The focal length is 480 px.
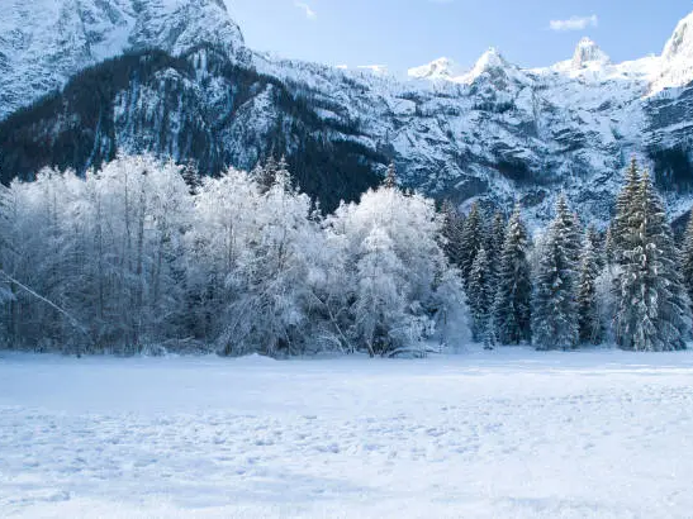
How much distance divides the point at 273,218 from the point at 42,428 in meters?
20.2

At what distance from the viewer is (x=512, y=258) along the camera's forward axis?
41110 mm

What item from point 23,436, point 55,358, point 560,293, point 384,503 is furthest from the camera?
point 560,293

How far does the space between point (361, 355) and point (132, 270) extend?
14.2 m

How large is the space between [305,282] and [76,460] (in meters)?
20.6

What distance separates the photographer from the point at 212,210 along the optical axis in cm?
2899

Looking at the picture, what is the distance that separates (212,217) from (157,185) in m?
3.50

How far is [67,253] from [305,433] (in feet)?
81.0

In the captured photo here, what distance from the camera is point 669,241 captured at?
112ft

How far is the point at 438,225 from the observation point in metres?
31.6

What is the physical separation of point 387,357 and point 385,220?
8.47 m

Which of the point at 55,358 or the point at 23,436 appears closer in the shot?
the point at 23,436

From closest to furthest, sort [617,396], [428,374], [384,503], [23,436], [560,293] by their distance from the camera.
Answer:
[384,503] → [23,436] → [617,396] → [428,374] → [560,293]

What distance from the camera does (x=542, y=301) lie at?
122 ft

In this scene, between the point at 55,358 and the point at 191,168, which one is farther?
the point at 191,168

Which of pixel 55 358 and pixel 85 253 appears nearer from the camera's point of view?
pixel 55 358

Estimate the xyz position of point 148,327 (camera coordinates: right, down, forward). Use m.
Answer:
(-10.82, 3.71, 26.49)

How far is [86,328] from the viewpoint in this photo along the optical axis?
82.9ft

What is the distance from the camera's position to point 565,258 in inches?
1452

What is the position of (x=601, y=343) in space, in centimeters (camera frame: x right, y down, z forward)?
(2251, 745, 4160)

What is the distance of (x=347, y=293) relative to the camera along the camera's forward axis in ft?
94.0

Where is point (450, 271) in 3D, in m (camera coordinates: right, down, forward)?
(6.86, 0.79, 31.32)

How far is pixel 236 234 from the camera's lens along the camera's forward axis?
1146 inches
